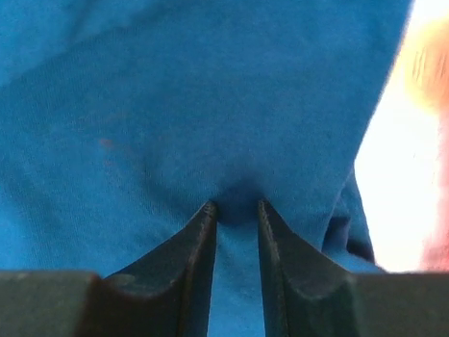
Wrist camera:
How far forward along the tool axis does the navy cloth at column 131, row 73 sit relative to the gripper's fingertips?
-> 2.0cm.
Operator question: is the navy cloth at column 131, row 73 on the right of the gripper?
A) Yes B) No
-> B
